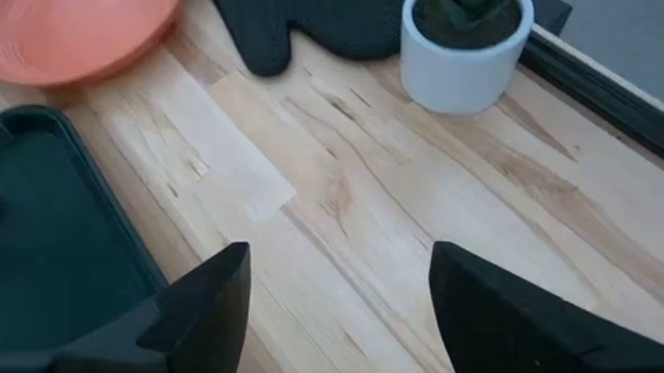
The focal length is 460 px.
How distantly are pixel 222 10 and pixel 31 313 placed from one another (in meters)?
0.339

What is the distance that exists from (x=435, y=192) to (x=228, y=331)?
0.310 meters

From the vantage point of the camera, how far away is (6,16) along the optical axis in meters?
0.486

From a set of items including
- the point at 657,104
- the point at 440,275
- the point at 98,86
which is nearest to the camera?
the point at 440,275

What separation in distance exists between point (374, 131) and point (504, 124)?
0.359 ft

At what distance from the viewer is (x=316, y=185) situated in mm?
386

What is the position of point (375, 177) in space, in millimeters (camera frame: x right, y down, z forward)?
(35, -8, 386)

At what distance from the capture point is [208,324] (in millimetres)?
72

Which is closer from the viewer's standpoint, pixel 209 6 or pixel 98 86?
pixel 98 86

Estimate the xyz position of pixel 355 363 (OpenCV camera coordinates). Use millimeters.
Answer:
(16, 125, 324)

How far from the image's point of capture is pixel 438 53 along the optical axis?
34.6 centimetres

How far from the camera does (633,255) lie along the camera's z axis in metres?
0.344

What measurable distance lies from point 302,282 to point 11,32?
0.437 meters

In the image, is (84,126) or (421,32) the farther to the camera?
(84,126)

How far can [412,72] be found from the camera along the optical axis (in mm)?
389

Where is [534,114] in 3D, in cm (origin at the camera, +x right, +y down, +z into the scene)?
(17.0, -6.1, 40.0)

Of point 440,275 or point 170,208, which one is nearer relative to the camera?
point 440,275

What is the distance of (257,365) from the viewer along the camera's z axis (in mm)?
328

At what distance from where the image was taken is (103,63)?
16.77 inches

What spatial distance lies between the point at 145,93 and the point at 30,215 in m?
0.157

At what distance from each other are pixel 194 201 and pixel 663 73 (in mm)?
1486

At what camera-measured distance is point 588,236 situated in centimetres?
35.2

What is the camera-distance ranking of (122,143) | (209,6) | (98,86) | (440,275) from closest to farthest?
(440,275)
(122,143)
(98,86)
(209,6)
